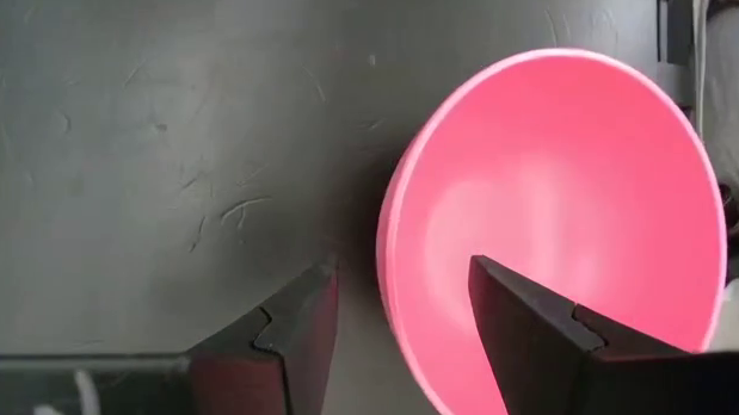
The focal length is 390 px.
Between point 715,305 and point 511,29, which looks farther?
point 511,29

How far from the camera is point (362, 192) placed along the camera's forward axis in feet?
0.668

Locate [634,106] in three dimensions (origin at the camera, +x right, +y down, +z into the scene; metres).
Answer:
(0.109, -0.042, 0.157)

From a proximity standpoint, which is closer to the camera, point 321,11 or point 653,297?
point 653,297

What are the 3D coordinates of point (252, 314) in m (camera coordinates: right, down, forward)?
(-0.022, 0.020, 0.071)

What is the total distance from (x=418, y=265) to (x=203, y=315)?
0.338 feet

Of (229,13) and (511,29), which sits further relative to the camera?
(511,29)

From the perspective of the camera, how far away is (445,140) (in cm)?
16.8

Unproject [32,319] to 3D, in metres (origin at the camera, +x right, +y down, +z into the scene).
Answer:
(-0.140, 0.046, 0.159)

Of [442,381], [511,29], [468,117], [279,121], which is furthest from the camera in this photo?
[511,29]

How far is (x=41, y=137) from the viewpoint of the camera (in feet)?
0.531

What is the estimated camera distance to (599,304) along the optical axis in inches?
7.24

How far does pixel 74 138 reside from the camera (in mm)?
165

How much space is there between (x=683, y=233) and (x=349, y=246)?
15.2 cm

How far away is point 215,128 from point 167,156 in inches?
0.99

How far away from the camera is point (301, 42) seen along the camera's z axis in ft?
0.644

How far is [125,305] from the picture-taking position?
0.557 ft

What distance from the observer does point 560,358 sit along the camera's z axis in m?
0.064

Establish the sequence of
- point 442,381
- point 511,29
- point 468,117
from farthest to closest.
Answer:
point 511,29
point 468,117
point 442,381

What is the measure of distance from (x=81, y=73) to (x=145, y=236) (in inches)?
2.99

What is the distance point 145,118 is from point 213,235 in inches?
2.40

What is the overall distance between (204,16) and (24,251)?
0.129 meters

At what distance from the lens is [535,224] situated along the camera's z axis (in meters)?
0.197
